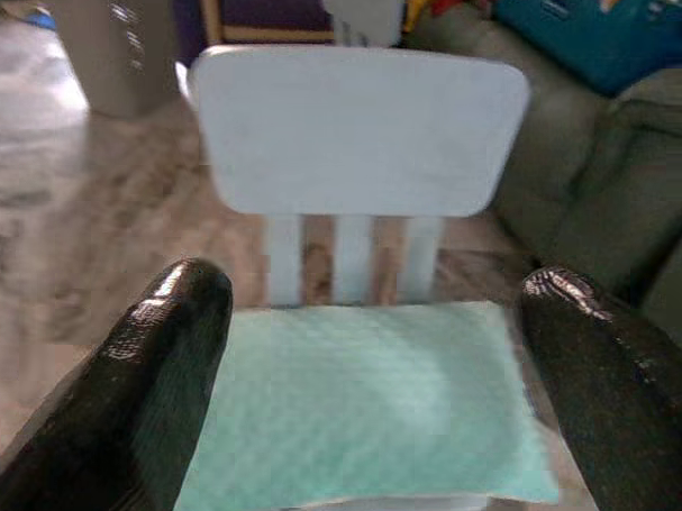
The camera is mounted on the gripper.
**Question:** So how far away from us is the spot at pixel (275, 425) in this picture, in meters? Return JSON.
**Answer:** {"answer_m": 0.461}

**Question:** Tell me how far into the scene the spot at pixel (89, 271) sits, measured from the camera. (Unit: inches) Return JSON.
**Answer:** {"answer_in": 43.6}

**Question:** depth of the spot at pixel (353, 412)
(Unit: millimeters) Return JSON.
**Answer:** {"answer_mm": 471}

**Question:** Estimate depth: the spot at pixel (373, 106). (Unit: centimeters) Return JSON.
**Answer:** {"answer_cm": 50.5}

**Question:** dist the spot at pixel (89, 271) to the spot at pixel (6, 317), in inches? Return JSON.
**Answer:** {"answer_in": 7.4}

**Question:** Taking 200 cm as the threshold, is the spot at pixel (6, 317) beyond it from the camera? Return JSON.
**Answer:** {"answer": false}

